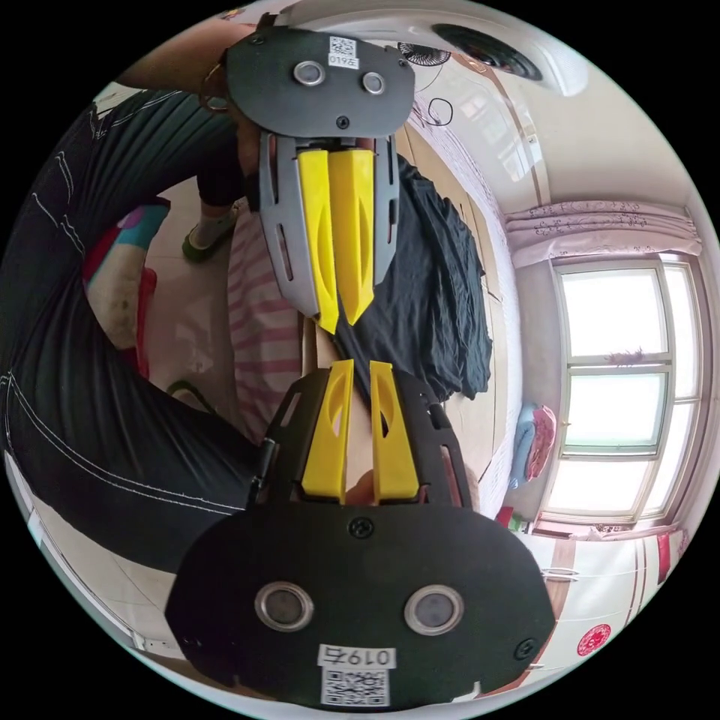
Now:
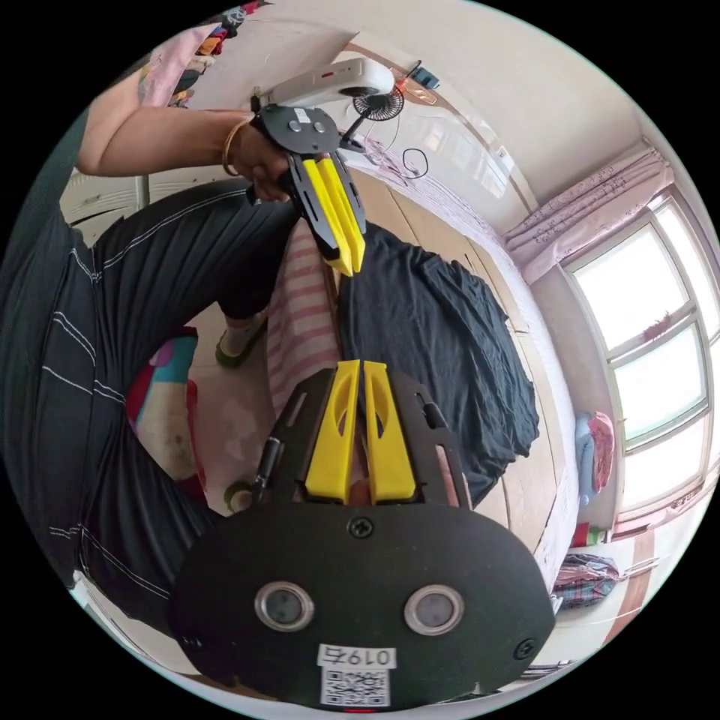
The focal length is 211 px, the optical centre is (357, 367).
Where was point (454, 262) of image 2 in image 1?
[446, 200]
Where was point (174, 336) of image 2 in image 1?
[148, 203]
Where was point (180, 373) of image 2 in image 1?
[143, 238]
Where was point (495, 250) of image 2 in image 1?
[492, 221]
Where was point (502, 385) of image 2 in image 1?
[463, 321]
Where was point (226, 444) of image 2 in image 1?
[175, 340]
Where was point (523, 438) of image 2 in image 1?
[472, 380]
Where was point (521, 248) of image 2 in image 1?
[519, 232]
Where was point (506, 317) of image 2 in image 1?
[483, 273]
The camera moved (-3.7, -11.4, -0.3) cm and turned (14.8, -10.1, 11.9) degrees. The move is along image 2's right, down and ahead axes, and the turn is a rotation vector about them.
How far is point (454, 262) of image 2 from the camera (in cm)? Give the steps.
Same point in image 1: (446, 200)
Lens distortion: too large to triangulate
Estimated depth ≈ 62.4 cm
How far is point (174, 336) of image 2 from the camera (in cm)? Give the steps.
Same point in image 1: (148, 203)
Lens distortion: too large to triangulate
Estimated depth ≈ 38.6 cm
